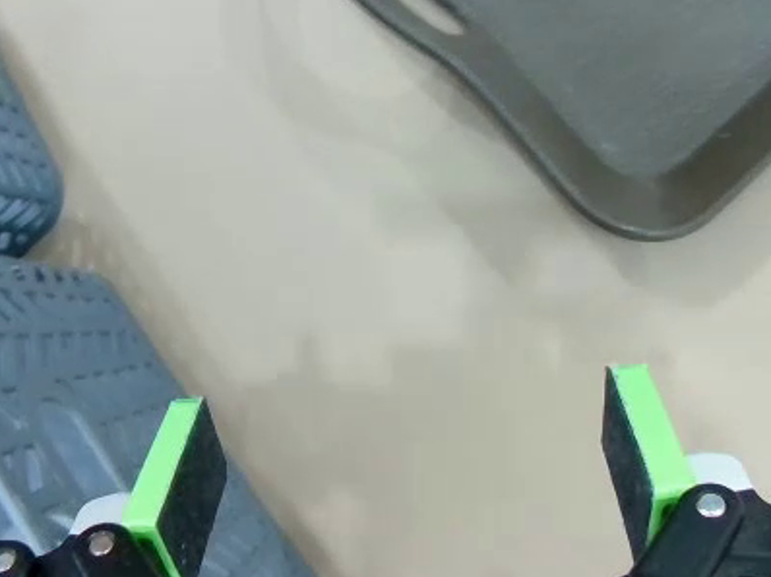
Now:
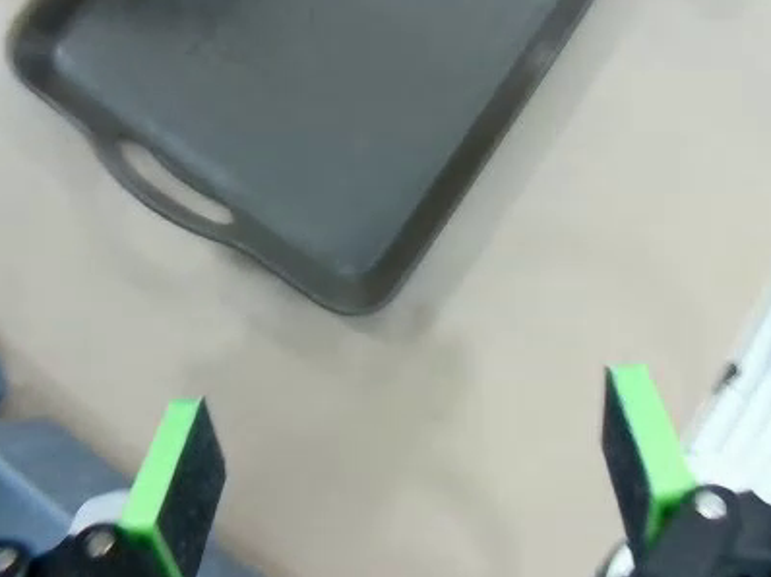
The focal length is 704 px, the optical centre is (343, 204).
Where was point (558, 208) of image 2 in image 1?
out of view
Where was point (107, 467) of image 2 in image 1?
[160, 374]
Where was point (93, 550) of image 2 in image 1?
on the gripper
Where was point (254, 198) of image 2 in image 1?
[499, 12]
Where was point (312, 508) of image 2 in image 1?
[455, 530]
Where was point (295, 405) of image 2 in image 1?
[482, 363]
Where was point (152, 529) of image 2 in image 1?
on the gripper
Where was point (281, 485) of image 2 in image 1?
[420, 481]
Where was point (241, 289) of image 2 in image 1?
[448, 153]
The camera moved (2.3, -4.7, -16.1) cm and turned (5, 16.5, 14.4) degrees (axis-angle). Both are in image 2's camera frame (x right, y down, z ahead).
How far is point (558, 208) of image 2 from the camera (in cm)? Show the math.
Same point in image 1: out of view, so can't triangulate
Depth by eye: about 42.5 cm
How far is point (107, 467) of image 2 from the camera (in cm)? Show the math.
Same point in image 1: (160, 374)
Lens distortion: too large to triangulate
Depth by eye: about 38.0 cm
